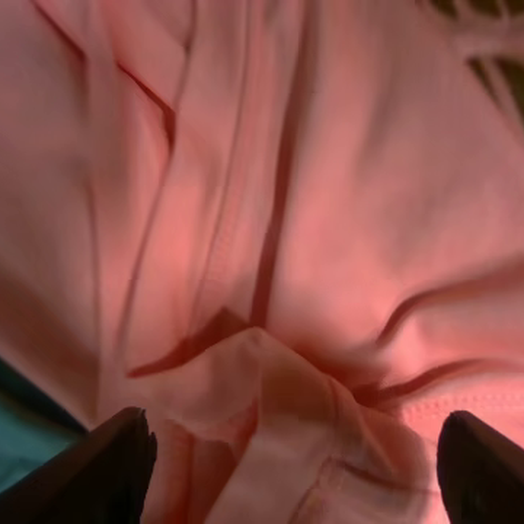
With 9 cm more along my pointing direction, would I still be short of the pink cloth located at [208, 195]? no
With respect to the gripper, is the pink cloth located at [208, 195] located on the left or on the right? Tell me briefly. Confirmed: left.
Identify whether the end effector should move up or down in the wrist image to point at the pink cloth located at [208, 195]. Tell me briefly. The gripper should go up.
